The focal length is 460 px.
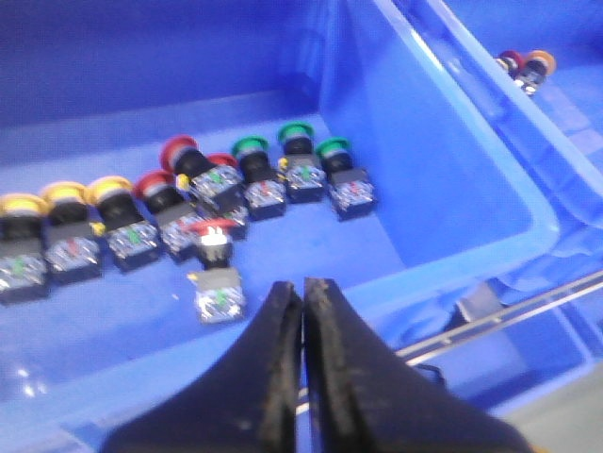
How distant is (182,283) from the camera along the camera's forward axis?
0.389m

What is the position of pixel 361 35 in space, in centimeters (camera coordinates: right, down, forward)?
(5.2, -15.1, 41.1)

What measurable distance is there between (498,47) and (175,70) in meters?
0.433

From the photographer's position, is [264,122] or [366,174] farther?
[264,122]

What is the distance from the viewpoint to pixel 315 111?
0.526 metres

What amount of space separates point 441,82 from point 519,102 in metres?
0.059

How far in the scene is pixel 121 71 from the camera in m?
0.434

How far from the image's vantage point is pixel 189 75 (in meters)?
0.468

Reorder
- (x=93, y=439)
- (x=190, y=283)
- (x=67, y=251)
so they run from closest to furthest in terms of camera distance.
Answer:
(x=93, y=439), (x=67, y=251), (x=190, y=283)

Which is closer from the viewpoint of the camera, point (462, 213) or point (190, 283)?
point (462, 213)

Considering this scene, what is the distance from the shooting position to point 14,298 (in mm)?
348

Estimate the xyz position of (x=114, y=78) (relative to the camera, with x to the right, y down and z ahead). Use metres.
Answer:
(-0.177, -0.119, 0.438)

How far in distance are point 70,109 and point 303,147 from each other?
0.745 feet

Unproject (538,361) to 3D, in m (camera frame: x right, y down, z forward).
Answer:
(0.492, 0.325, 0.971)

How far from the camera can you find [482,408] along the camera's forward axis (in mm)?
892

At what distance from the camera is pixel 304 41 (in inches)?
19.16

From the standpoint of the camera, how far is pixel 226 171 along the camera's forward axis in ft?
1.280

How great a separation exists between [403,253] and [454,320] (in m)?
0.071

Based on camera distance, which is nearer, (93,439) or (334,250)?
(93,439)

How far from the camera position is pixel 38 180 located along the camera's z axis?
418 millimetres

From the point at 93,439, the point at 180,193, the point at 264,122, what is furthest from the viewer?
the point at 264,122

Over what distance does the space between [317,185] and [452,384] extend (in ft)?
2.344

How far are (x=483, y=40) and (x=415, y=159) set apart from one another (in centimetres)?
32.1
